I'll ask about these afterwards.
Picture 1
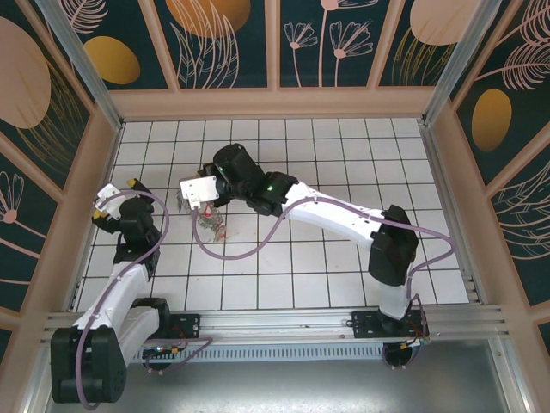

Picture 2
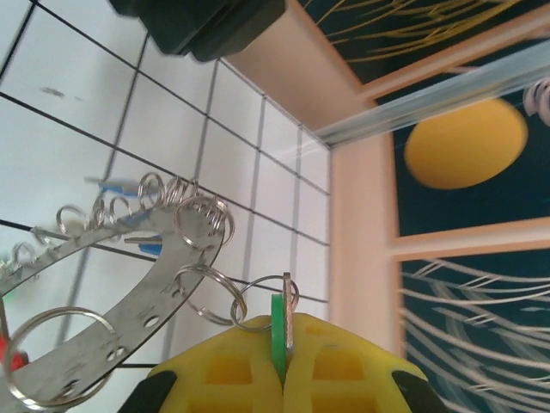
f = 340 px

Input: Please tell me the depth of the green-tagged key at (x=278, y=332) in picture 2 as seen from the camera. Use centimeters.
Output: 7.4
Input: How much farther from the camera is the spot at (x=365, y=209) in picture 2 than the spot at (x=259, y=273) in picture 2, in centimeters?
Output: 17.8
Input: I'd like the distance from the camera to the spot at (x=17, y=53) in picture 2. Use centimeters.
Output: 28.5
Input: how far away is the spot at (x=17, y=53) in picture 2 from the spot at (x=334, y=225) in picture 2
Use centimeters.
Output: 52.9
